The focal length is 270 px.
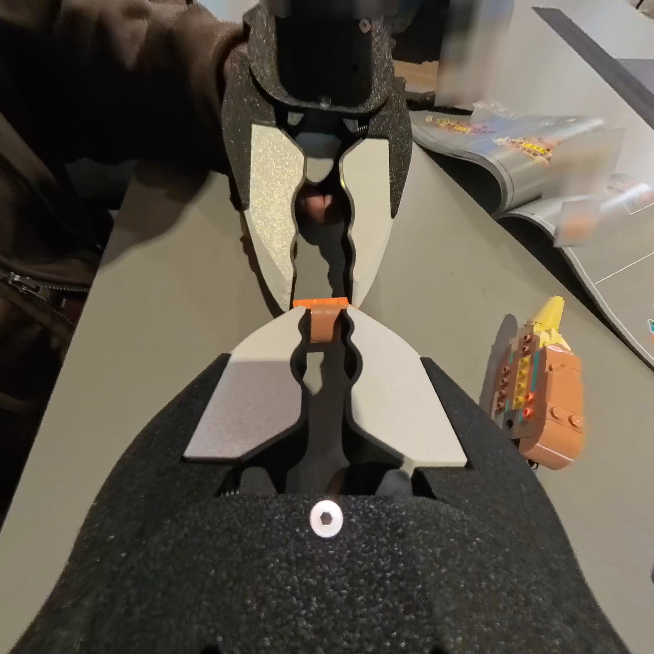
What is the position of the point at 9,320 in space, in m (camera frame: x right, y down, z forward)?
(-0.189, -0.004, 0.163)

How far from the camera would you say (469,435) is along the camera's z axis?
0.07 m

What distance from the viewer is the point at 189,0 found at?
0.836ft

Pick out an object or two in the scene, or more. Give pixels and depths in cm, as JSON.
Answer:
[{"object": "brown slope", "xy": [323, 327], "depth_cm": 14.7}]

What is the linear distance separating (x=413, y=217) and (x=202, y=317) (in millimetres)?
195

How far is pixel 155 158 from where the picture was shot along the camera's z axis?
0.843 ft

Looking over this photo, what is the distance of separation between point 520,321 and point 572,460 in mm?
107

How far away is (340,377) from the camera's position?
178 millimetres

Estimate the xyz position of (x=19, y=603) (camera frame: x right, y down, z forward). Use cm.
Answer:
(-14.0, 12.6, 12.5)

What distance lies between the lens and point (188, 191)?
0.25m

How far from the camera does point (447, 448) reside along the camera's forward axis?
0.07m

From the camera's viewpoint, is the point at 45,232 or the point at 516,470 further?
the point at 45,232

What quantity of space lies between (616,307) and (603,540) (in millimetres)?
154

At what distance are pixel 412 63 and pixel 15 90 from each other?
1.371 ft

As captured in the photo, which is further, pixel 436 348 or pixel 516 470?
pixel 436 348

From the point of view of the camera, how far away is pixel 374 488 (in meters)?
0.15

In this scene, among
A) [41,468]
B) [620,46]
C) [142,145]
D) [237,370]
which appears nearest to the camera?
[237,370]

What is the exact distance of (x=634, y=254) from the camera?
8.50 inches
